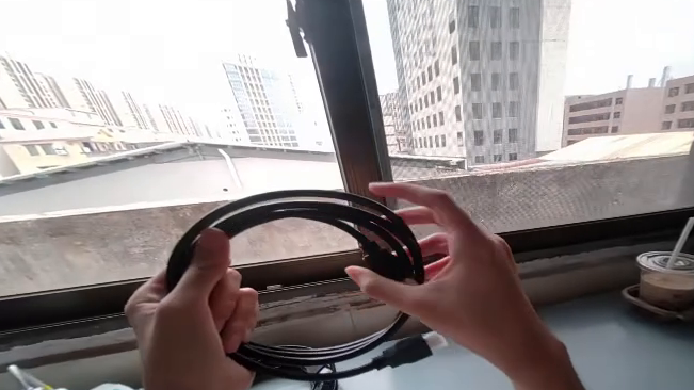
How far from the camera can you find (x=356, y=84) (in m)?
0.47

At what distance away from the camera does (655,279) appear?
1.254 feet

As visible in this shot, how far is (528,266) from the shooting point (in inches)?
19.95

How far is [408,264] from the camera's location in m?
0.20

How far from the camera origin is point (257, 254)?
2148 millimetres

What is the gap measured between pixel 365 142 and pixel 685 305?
555mm

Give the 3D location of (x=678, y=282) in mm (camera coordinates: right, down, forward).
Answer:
(468, 154, 360)

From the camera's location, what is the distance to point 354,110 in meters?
0.47

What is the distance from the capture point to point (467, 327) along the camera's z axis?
141 mm

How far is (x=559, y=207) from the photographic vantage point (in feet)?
6.58

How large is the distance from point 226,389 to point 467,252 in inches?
6.05

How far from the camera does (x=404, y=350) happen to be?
0.605 ft

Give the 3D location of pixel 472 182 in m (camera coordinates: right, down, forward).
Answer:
(0.825, -0.126, 2.175)

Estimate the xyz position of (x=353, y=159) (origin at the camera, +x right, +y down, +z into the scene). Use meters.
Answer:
(0.012, -0.060, 0.483)
